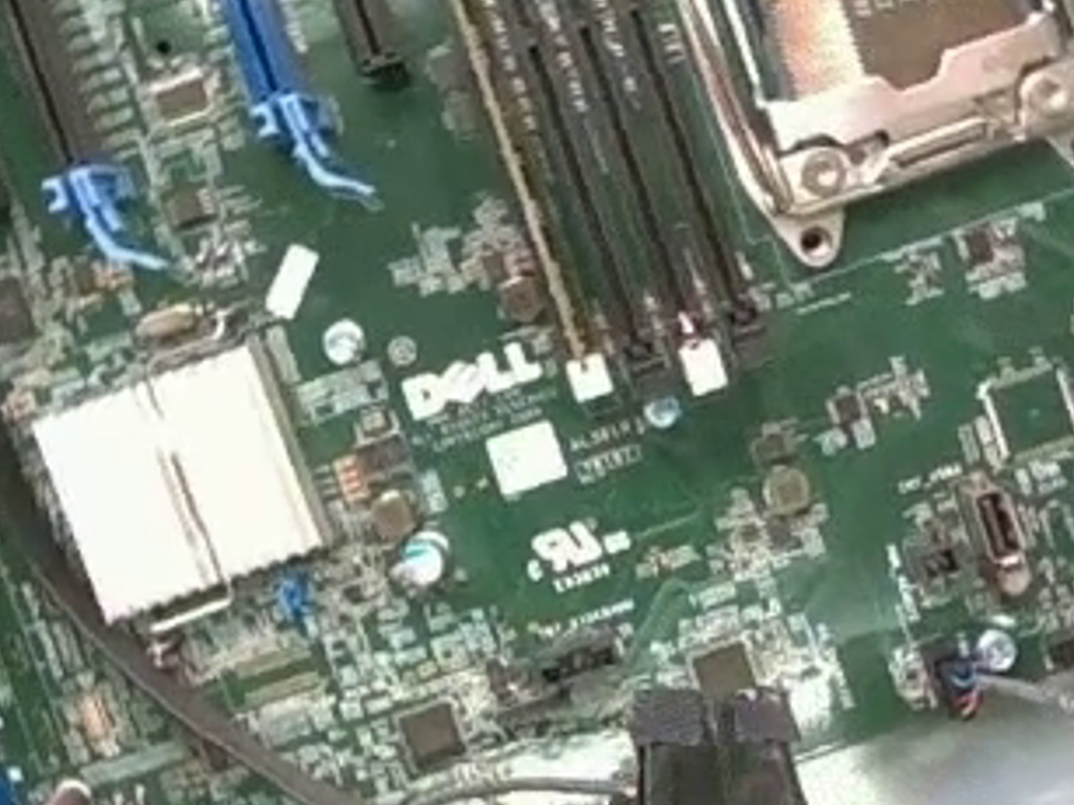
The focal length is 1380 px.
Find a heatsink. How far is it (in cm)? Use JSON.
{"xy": [180, 474], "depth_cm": 26.1}
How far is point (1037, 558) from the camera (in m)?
0.272
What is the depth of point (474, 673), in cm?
27.1
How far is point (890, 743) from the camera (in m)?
0.276
